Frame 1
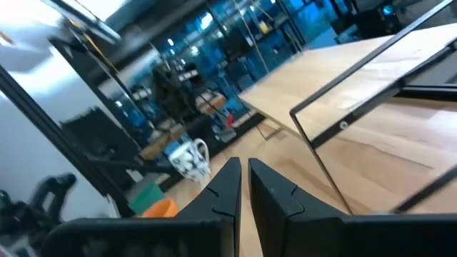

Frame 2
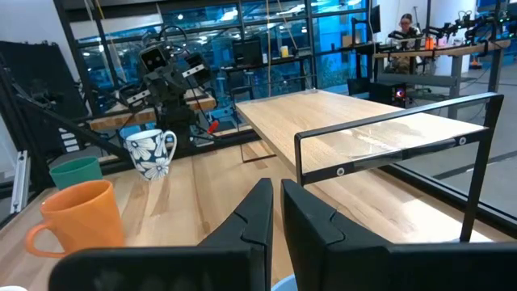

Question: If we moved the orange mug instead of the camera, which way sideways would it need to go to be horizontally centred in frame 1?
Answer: right

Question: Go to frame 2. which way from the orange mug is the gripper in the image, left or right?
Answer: right

